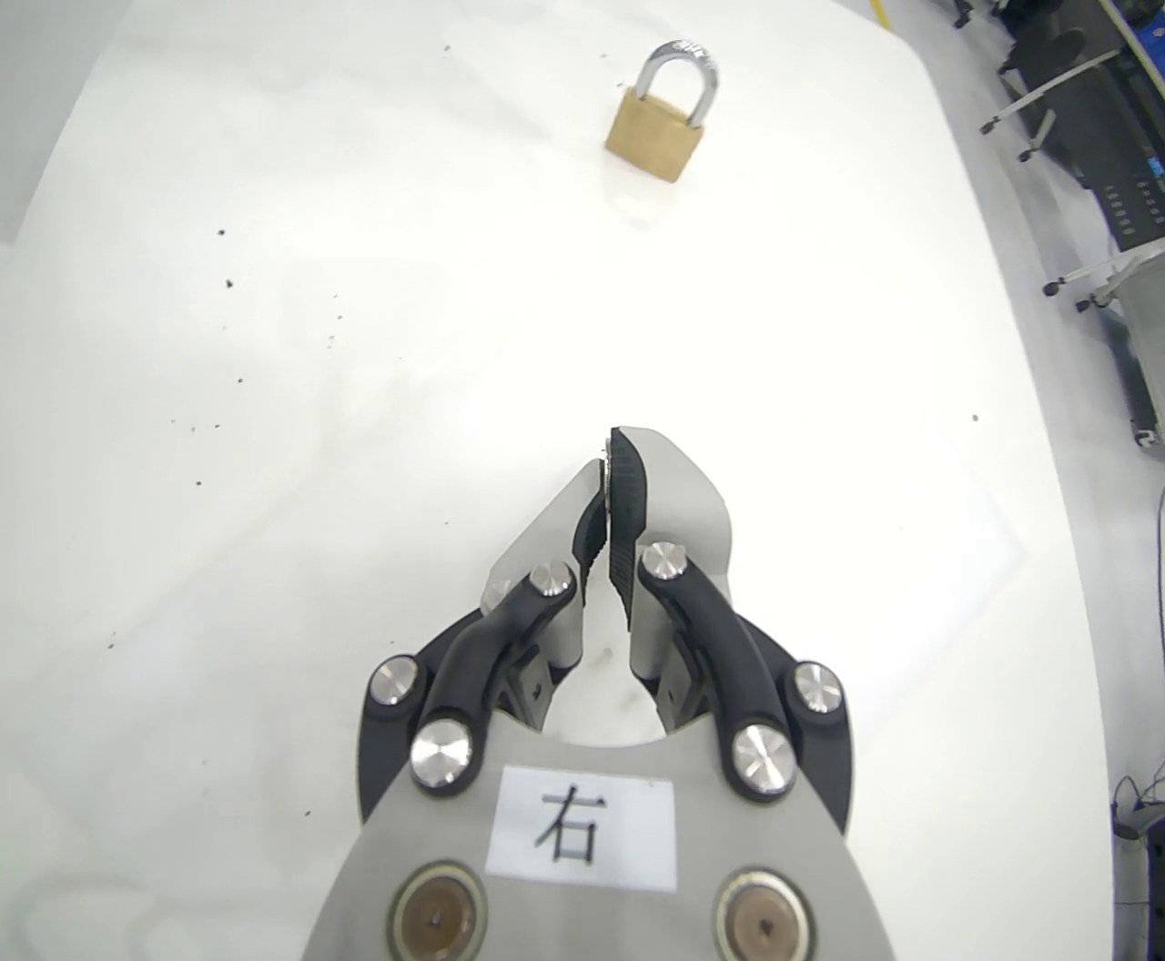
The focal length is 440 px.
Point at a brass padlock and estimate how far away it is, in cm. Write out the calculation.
Position in the image: (653, 135)
Edges: (633, 88), (702, 123)
Size in pixels = sqrt((702 - 633)^2 + (123 - 88)^2) = 77 px
Real size: about 3.8 cm
Distance = focal length * real size / size in pixels = 440 * 3.8 / 77 = 21.7 cm
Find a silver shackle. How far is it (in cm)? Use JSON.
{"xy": [689, 51], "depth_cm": 18.7}
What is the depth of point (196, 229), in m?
0.164
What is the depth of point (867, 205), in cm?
30.4
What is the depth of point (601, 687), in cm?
16.6
